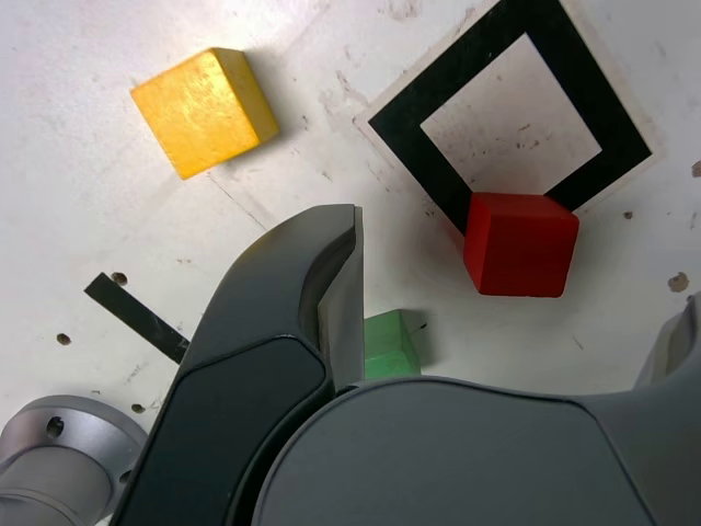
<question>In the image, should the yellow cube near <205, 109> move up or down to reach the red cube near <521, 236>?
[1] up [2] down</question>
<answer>[2]</answer>
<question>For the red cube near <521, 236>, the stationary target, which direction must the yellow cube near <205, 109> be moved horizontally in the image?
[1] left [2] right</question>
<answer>[2]</answer>
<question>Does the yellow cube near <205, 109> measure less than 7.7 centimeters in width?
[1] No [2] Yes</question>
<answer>[2]</answer>
